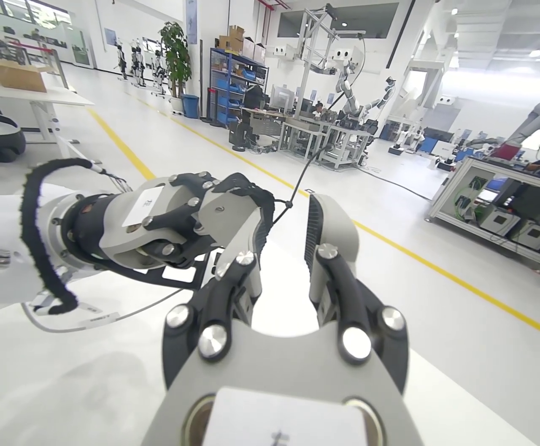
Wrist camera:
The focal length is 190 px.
farther one between point 72,352 and point 136,110: Point 136,110.
point 363,110 distance from viewpoint: 3.8 meters.
camera-to-point 97,44 distance: 5.0 meters.
nearer the camera, point 132,316 or point 463,164: Point 132,316.
point 72,352 to point 232,214 straight line: 0.4 meters.
